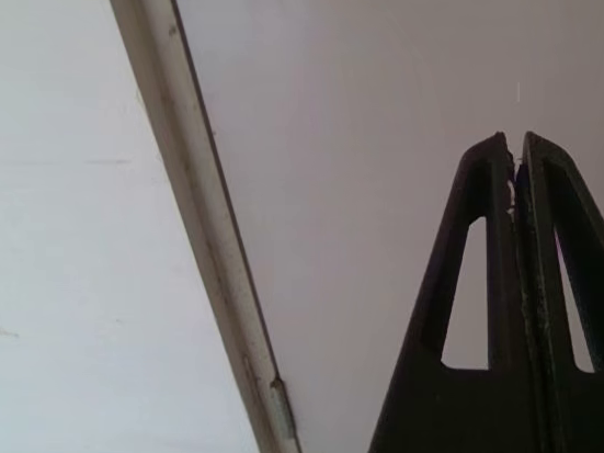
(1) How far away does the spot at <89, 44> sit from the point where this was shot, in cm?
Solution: I'd estimate 57.8 cm.
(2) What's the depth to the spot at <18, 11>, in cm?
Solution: Estimated at 57.2 cm.
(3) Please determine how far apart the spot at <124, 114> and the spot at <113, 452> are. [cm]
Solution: 52.3 cm or so.
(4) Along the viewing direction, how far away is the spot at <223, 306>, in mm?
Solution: That's 782 mm.
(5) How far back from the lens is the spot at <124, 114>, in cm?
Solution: The spot at <124, 114> sits about 61.6 cm away.
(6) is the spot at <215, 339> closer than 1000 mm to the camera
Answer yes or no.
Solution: yes
